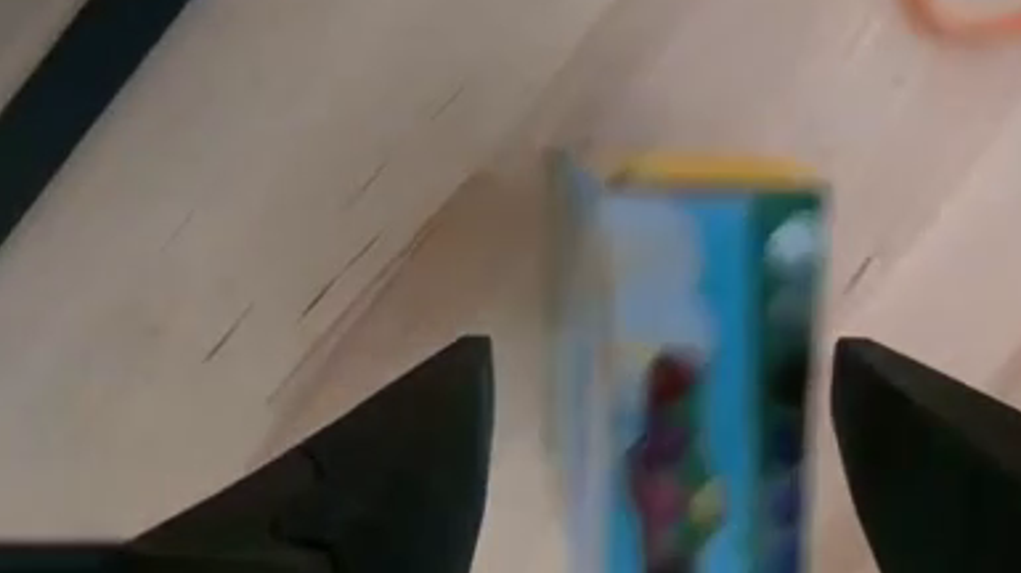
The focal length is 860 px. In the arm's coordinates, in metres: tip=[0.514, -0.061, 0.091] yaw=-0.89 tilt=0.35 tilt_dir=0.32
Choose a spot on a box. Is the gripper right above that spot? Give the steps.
Box: pixel (693, 234)
Spot straight below the gripper: (669, 383)
Error right in the picture ~ 0.000 m
Error up in the picture ~ 0.019 m
Picture right, in the arm's axes = (cos(yaw), sin(yaw)) = (cos(-0.89), sin(-0.89)) = (0.629, -0.777)
Picture up, in the arm's axes = (-sin(yaw), cos(yaw)) = (0.777, 0.629)
Move = error right * picture right + error up * picture up = 0.000 * (0.629, -0.777) + 0.019 * (0.777, 0.629) = (0.015, 0.012) m
New position = tip + move = (0.514, -0.061) + (0.015, 0.012) = (0.529, -0.049) m
Distance to move = sqrt(0.015**2 + 0.012**2) = 0.019 m
Lined up (within 0.02 m)? 0.019 < 0.02, so yes
